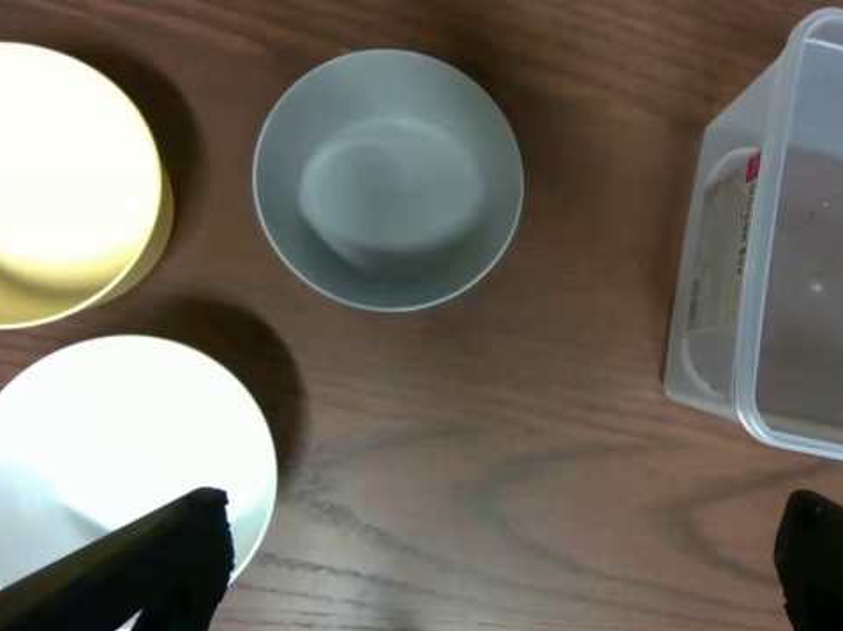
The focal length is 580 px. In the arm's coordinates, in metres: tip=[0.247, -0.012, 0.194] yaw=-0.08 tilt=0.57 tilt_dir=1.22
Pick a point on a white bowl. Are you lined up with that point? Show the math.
White bowl: at (122, 425)
Where the gripper would land: (426, 417)
Error right in the image ≈ -0.146 m
Error up in the image ≈ -0.004 m
Image right, in the arm's axes = (cos(yaw), sin(yaw)) = (cos(-0.08), sin(-0.08)) = (0.997, -0.080)
Image up, in the arm's axes = (-sin(yaw), cos(yaw)) = (0.080, 0.997)
Move = error right · image right + error up · image up = -0.146 · (0.997, -0.080) + (-0.004) · (0.080, 0.997) = (-0.146, 0.008) m
Target = tip + move = (0.247, -0.012) + (-0.146, 0.008) = (0.101, -0.004) m
Distance to move = √((-0.146)² + 0.008²) = 0.146 m
Lined up (within 0.02 m)? 0.146 ≥ 0.02, so no
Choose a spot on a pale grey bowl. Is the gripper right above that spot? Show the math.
Pale grey bowl: at (388, 164)
Where the gripper would land: (426, 417)
Error right in the image ≈ -0.023 m
Error up in the image ≈ 0.132 m
Image right, in the arm's axes = (cos(yaw), sin(yaw)) = (cos(-0.08), sin(-0.08)) = (0.997, -0.080)
Image up, in the arm's axes = (-sin(yaw), cos(yaw)) = (0.080, 0.997)
Move = error right · image right + error up · image up = -0.023 · (0.997, -0.080) + 0.132 · (0.080, 0.997) = (-0.012, 0.133) m
Target = tip + move = (0.247, -0.012) + (-0.012, 0.133) = (0.235, 0.121) m
Distance to move = √((-0.012)² + 0.133²) = 0.134 m
Lined up (within 0.02 m)? 0.134 ≥ 0.02, so no
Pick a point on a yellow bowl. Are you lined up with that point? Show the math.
Yellow bowl: at (52, 210)
Where the gripper would land: (426, 417)
Error right in the image ≈ -0.184 m
Error up in the image ≈ 0.101 m
Image right, in the arm's axes = (cos(yaw), sin(yaw)) = (cos(-0.08), sin(-0.08)) = (0.997, -0.080)
Image up, in the arm's axes = (-sin(yaw), cos(yaw)) = (0.080, 0.997)
Move = error right · image right + error up · image up = -0.184 · (0.997, -0.080) + 0.101 · (0.080, 0.997) = (-0.175, 0.115) m
Target = tip + move = (0.247, -0.012) + (-0.175, 0.115) = (0.072, 0.103) m
Distance to move = √((-0.175)² + 0.115²) = 0.209 m
Lined up (within 0.02 m)? 0.209 ≥ 0.02, so no
